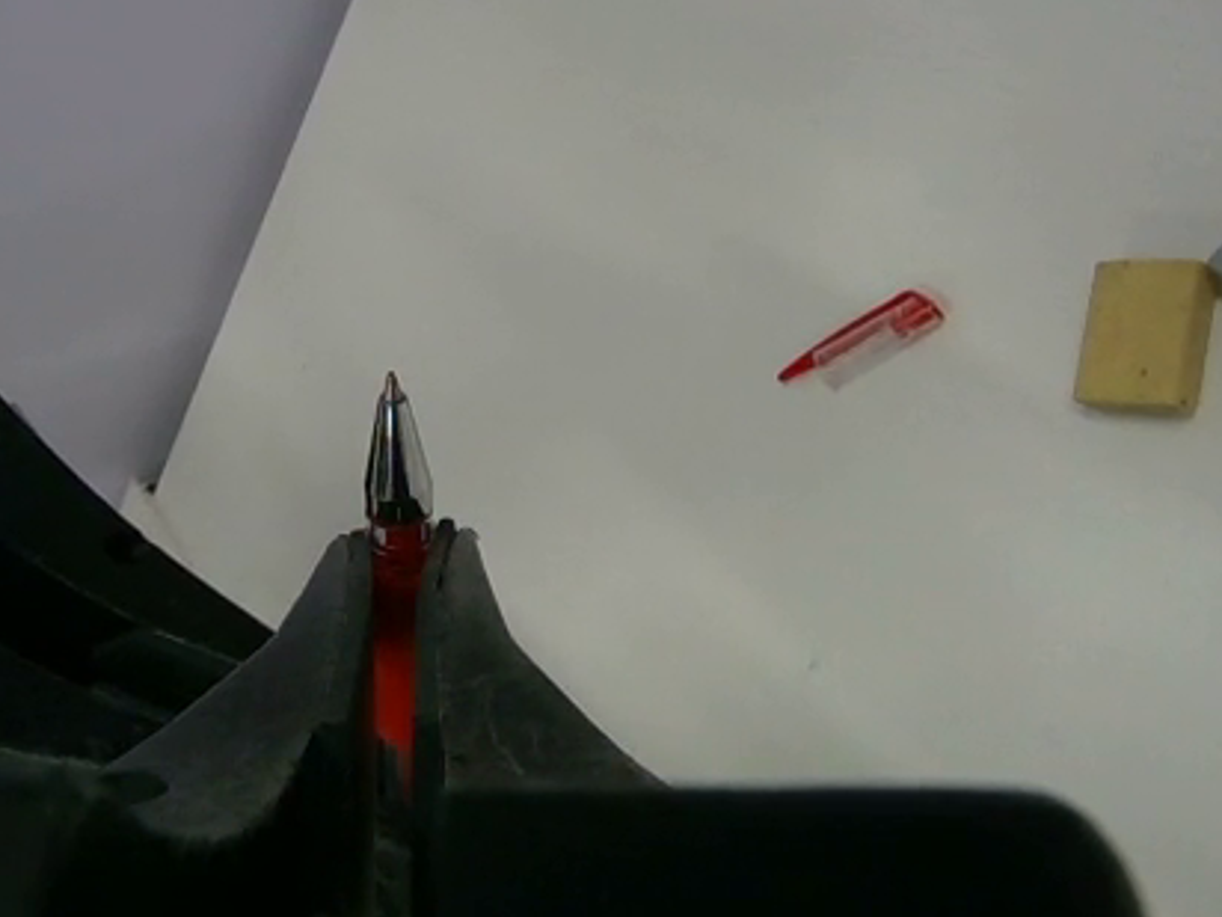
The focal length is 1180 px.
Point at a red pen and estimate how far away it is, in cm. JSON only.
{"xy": [395, 461], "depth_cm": 13.9}
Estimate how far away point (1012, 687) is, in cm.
26.4
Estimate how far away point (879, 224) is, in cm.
32.0
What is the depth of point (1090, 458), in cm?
26.1
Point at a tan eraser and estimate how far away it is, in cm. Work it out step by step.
Position in the image: (1152, 304)
Edge pixels: (1134, 411), (1158, 259)
Size in pixels = sqrt((1158 - 1134)**2 + (411 - 259)**2) = 154 px
Physical size ~ 3.3 cm
Depth = focal length * physical size / size in pixels = 1180 * 3.3 / 154 = 25.3 cm
